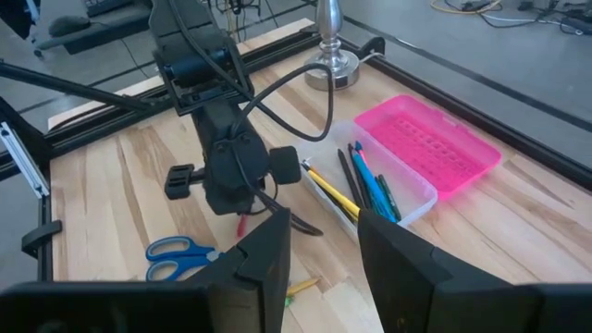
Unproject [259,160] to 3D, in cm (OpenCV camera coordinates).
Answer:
(-3.9, -0.8, 31.9)

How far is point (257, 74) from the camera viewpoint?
759mm

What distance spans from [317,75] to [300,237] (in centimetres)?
38.1

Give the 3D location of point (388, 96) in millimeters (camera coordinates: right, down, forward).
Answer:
(196, -152, 636)

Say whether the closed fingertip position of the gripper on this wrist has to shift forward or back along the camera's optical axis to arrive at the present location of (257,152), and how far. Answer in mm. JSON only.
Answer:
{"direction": "forward", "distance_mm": 207}

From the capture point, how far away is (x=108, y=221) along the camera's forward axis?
0.506m

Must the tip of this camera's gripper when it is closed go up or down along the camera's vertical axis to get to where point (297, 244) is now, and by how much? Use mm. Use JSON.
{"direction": "down", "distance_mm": 91}

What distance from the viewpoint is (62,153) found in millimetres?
642

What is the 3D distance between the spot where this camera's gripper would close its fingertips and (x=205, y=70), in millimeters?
253

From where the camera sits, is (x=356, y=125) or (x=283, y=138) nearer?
(x=356, y=125)

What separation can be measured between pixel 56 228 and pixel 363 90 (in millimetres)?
633

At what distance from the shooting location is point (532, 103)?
6.093 feet

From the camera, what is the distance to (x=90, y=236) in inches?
19.29

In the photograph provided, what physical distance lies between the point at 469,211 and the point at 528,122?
1763 mm

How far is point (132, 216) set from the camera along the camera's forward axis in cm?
50.5

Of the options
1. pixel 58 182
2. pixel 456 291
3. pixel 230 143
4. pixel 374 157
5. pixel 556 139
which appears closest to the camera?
pixel 456 291

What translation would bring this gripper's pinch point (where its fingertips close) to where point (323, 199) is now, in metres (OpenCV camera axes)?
(0.033, 0.031, 0.372)

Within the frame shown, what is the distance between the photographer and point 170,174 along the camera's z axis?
409mm

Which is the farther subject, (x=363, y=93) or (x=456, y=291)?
(x=363, y=93)

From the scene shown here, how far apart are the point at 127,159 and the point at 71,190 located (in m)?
0.111

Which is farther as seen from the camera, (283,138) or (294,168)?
(283,138)

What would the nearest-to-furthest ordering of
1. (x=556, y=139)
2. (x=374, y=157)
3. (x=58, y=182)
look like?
(x=374, y=157)
(x=58, y=182)
(x=556, y=139)

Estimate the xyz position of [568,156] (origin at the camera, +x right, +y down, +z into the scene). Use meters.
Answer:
(0.421, -0.018, 0.461)

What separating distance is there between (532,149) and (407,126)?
0.196 metres

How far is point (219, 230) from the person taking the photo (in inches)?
18.33

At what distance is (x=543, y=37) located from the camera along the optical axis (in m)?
2.344

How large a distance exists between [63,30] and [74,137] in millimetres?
533
